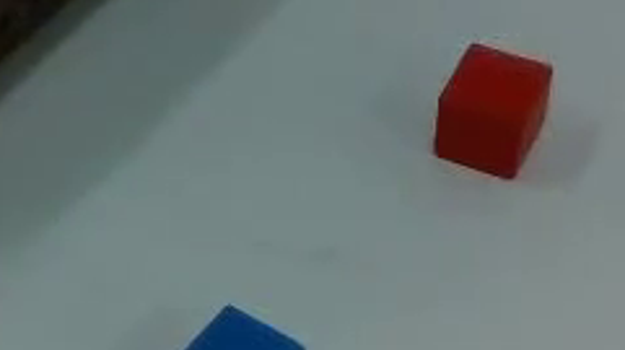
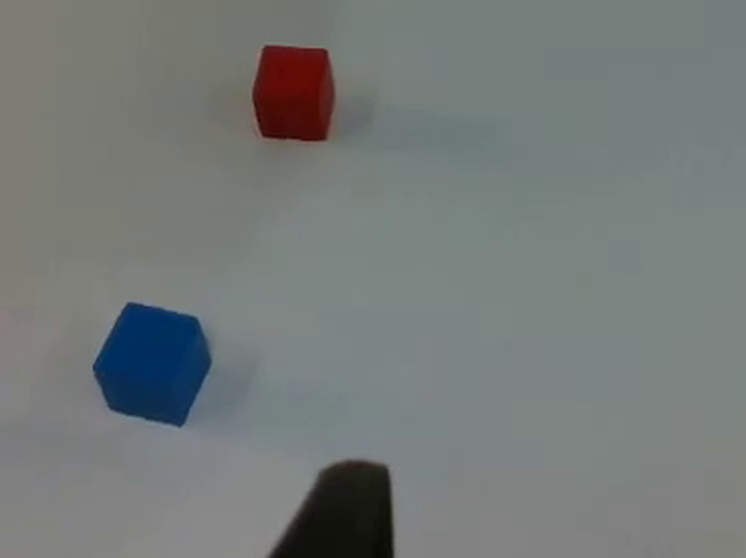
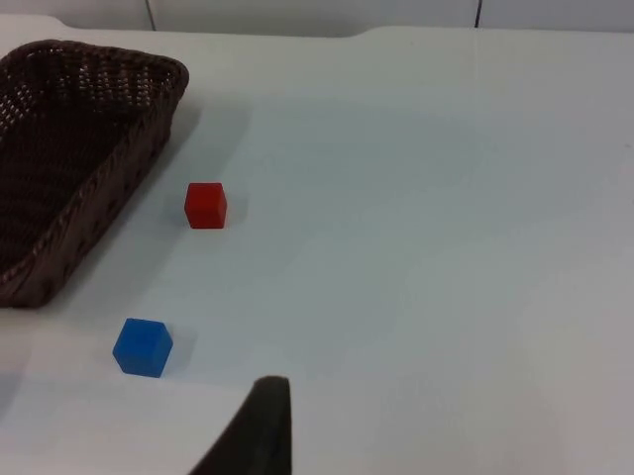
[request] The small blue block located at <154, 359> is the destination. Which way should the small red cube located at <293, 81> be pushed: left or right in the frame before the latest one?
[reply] left
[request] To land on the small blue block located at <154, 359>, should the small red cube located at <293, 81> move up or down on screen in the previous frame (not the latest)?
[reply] down
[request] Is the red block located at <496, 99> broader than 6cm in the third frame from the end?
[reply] No
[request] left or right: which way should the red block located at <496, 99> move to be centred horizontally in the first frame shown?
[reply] left
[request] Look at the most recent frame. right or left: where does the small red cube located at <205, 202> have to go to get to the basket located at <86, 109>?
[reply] left
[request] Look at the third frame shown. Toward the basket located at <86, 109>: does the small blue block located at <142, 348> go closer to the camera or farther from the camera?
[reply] farther
